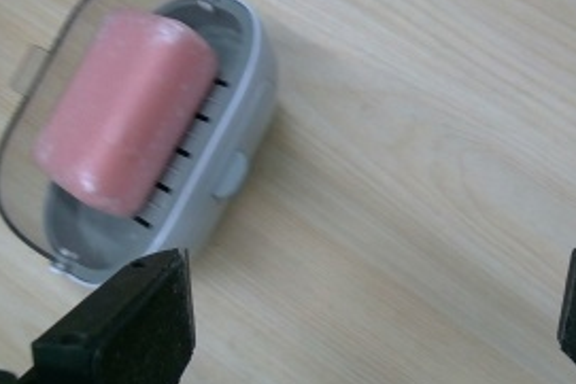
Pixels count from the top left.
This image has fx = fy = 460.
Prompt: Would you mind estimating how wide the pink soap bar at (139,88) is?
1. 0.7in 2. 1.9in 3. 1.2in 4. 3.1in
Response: 2. 1.9in

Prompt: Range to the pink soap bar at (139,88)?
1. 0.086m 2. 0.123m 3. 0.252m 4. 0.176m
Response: 4. 0.176m

